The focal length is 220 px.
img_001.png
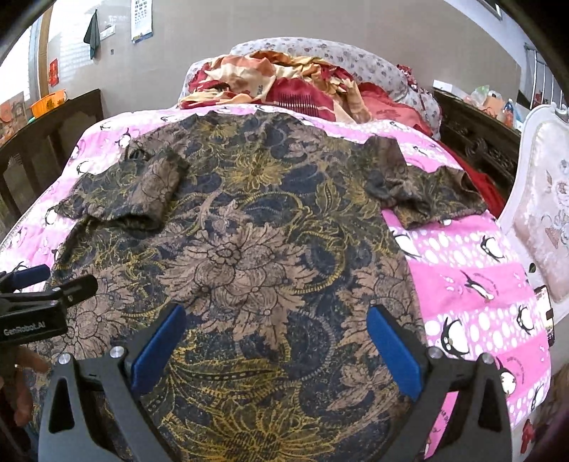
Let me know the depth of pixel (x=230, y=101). 479 mm.
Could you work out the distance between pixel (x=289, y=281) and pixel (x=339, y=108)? 785 mm.
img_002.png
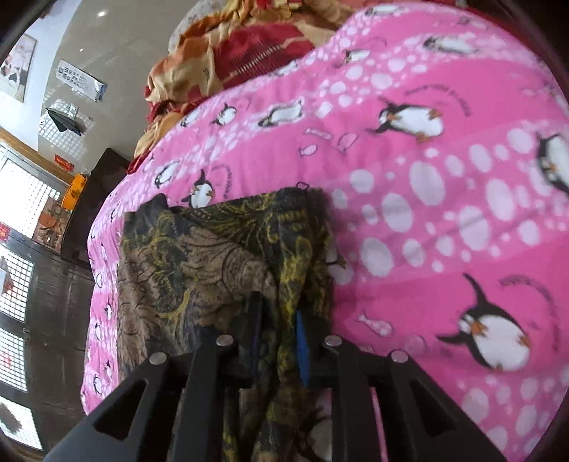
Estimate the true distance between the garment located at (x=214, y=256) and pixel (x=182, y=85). 599 mm.
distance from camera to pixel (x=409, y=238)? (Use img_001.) 256 mm.
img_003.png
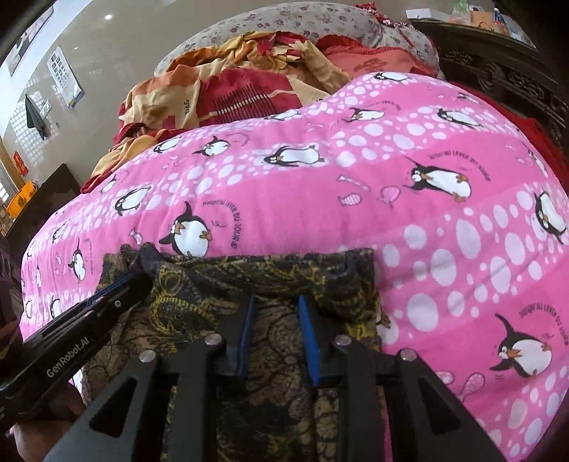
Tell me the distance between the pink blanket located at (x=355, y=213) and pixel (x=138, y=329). 166 mm.
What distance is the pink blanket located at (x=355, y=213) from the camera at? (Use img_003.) 121 mm.
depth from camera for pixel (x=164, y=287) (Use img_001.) 179 mm.
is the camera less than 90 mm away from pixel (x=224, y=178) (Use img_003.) No.
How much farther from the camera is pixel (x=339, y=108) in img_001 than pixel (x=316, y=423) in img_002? 602 mm.
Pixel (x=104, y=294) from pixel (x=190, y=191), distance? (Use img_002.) 412 mm.
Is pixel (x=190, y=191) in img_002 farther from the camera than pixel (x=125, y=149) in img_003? No.
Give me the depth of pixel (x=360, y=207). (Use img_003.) 122 mm.
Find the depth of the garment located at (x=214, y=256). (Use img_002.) 138 mm.
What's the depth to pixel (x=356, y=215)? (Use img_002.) 121 mm.
